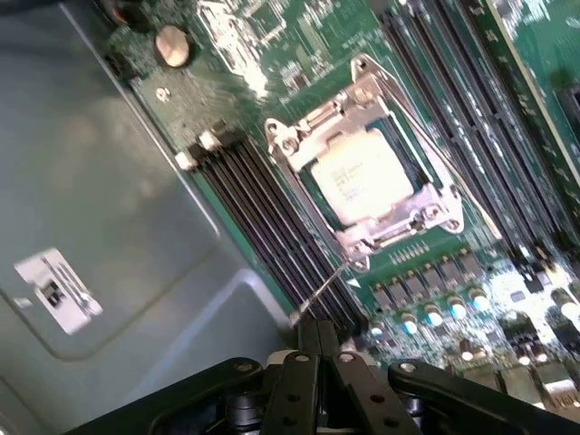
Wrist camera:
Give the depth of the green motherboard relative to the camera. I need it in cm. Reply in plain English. From the lens, the green motherboard is about 19.3 cm away.
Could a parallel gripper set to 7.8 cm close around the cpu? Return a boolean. True
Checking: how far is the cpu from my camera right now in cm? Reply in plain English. The photo places the cpu at a depth of 18.7 cm.
